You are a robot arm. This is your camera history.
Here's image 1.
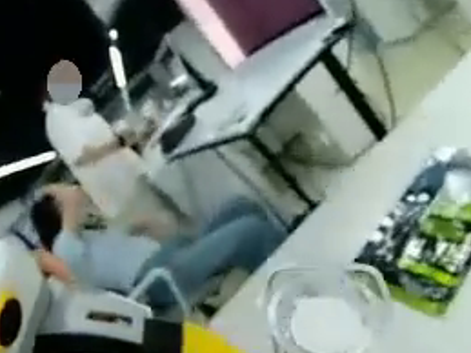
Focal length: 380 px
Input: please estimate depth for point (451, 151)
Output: 0.32 m
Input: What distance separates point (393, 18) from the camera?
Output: 3.02 m
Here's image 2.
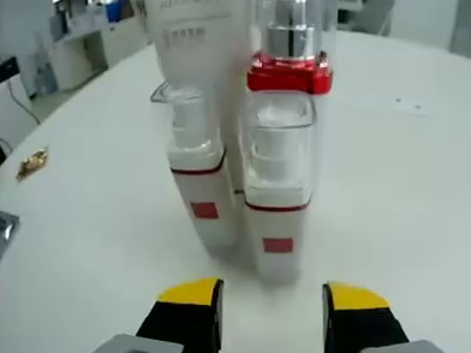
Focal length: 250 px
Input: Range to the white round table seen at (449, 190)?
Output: 0.19 m
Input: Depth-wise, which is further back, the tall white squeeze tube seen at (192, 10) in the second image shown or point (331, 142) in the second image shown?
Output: point (331, 142) in the second image shown
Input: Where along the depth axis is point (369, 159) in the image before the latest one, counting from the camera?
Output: 0.44 m
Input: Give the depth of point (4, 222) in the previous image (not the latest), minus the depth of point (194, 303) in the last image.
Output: 4.30 m
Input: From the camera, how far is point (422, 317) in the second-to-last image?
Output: 0.22 m
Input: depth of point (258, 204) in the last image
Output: 0.11 m
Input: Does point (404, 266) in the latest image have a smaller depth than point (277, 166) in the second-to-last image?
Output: yes
